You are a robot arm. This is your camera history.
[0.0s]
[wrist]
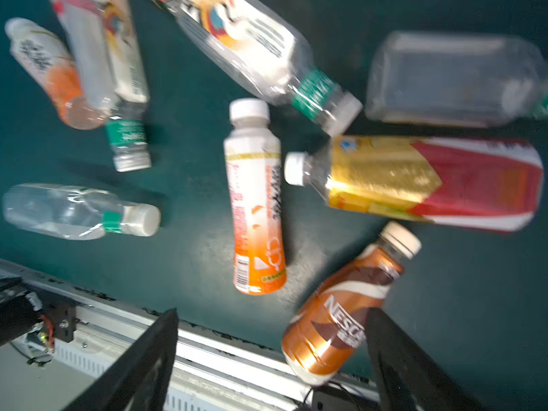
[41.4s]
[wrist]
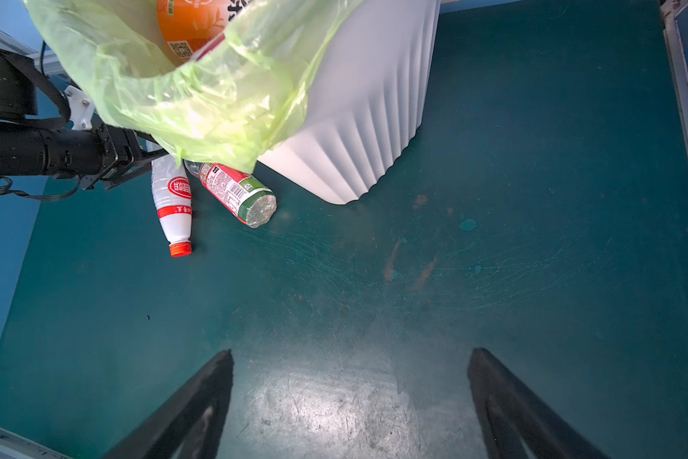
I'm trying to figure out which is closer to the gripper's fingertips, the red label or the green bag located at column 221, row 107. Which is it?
green bag
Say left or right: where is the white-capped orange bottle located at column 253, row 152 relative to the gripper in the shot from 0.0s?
left
